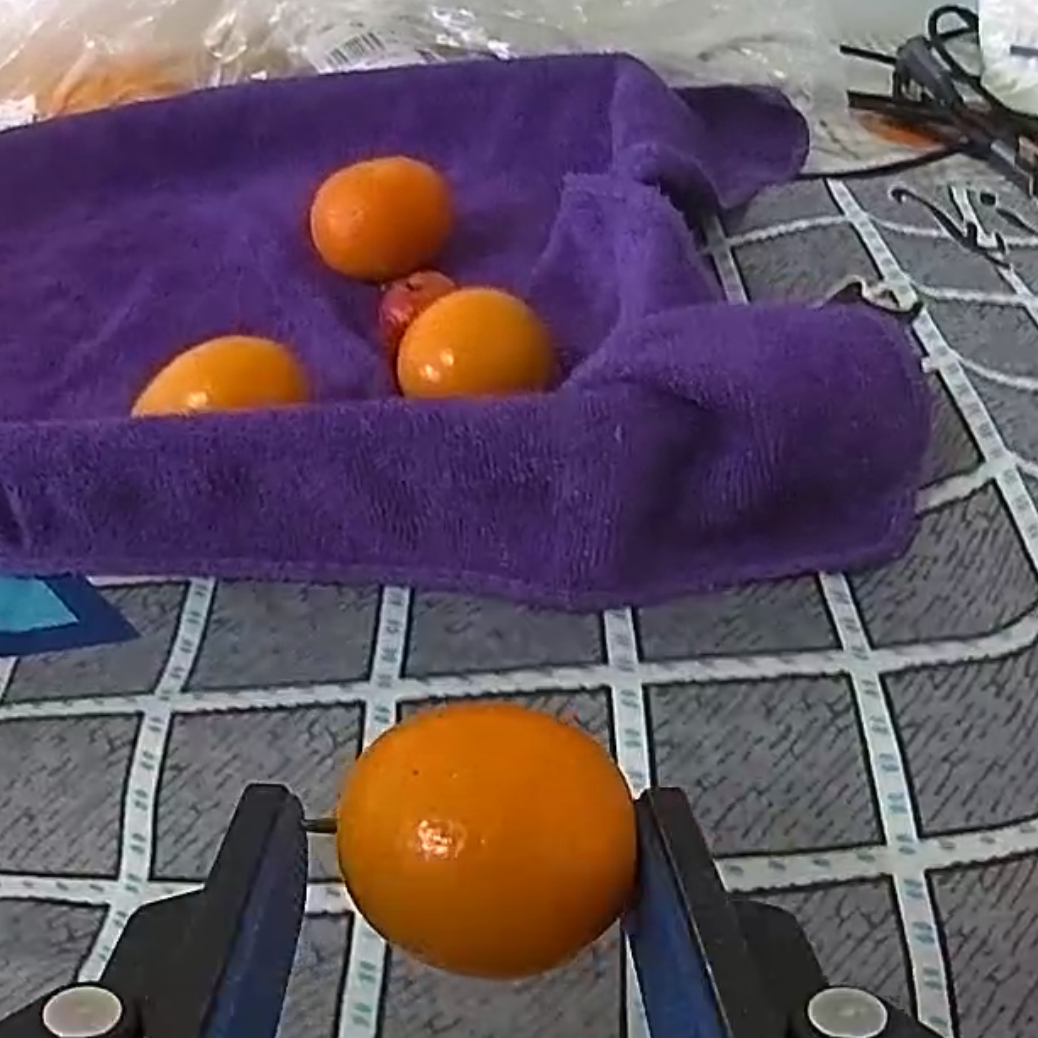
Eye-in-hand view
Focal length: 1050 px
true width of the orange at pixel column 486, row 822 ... 0.032 m
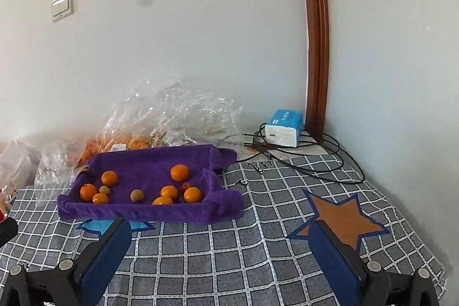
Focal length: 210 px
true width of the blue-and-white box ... 0.096 m
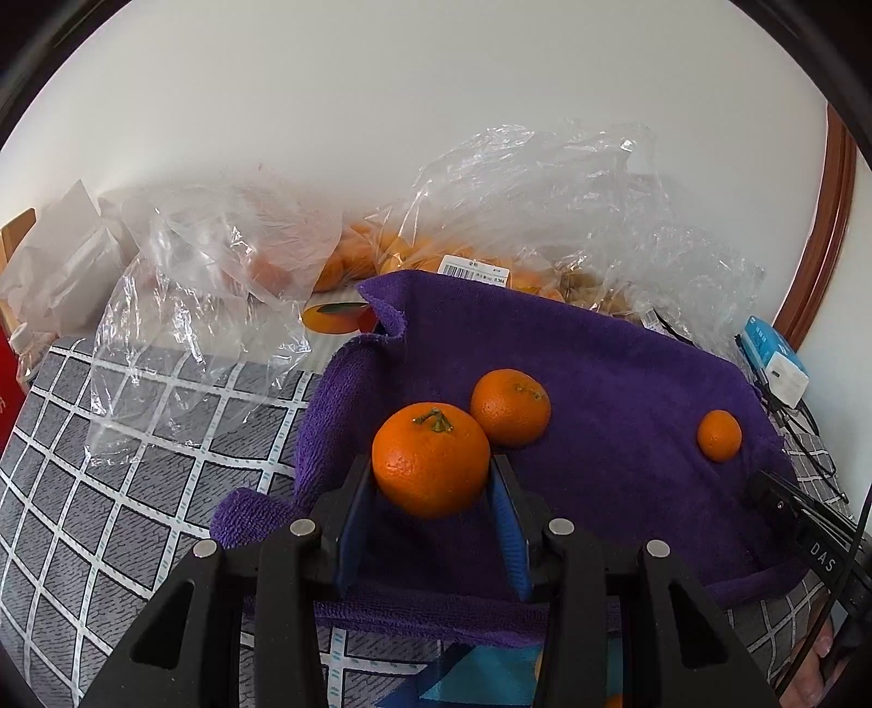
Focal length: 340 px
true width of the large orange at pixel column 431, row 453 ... 0.039 m
